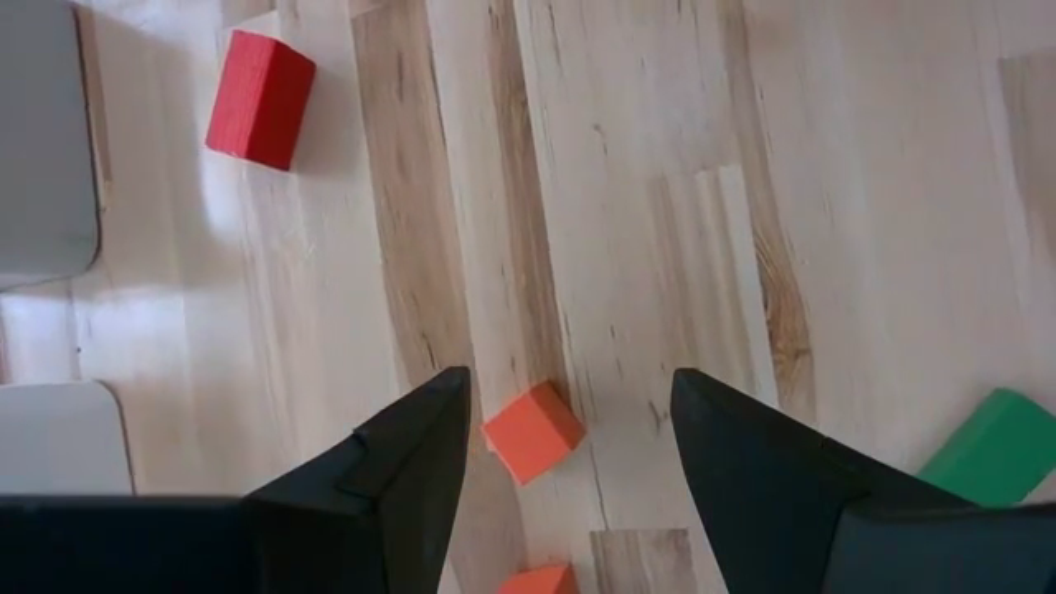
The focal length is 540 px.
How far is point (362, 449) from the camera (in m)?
0.07
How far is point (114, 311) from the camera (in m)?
0.32
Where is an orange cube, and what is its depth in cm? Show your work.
Position in the image: (532, 433)
Edges: (500, 457), (568, 408)
Size in the image = √((568 − 500)² + (457 − 408)²) = 84 px
Real size ≈ 3.5 cm
Depth = focal length × real size ÷ size in the image = 540 × 3.5 ÷ 84 = 22.5 cm
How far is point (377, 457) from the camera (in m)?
0.07
